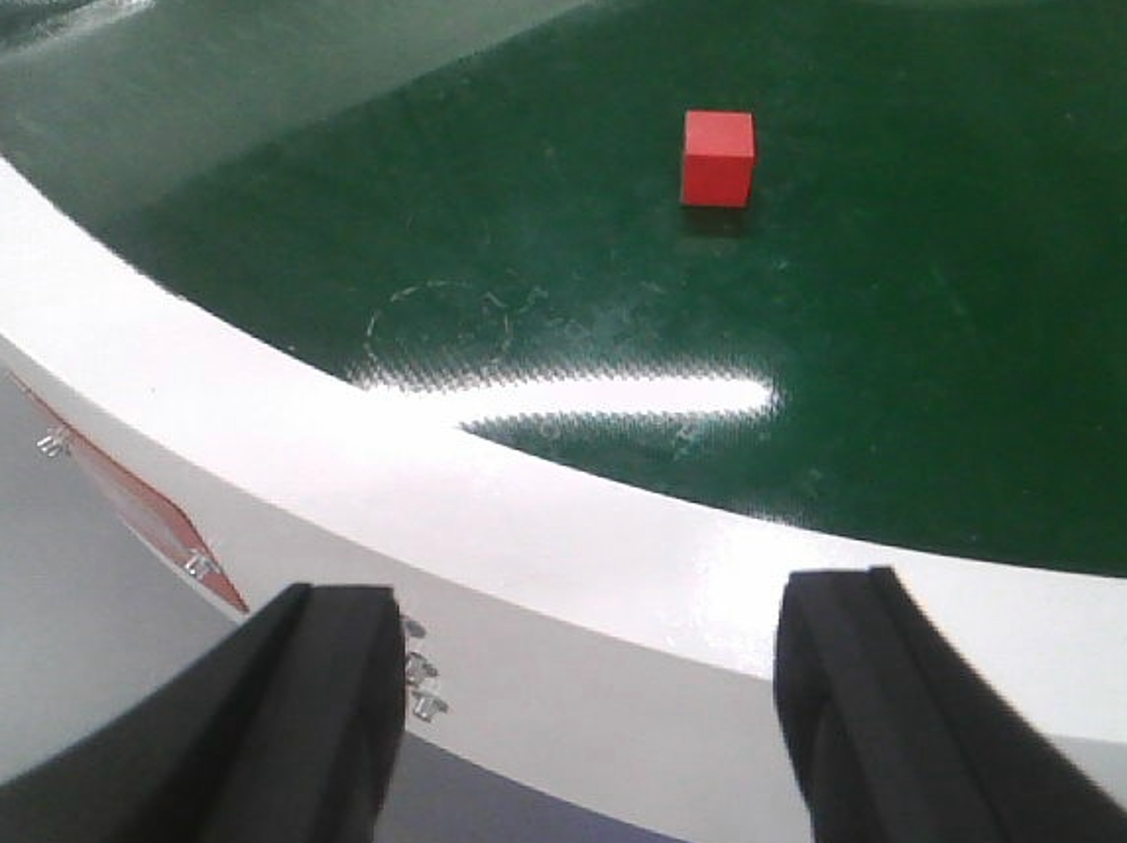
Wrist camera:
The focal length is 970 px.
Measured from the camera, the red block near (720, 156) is 50.4 centimetres away.
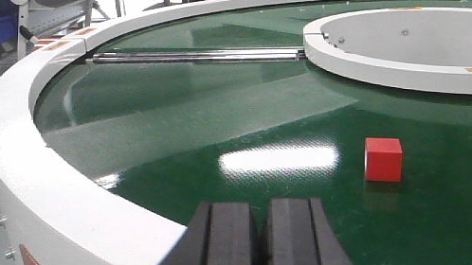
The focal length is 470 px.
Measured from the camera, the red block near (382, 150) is 49.1 centimetres away.
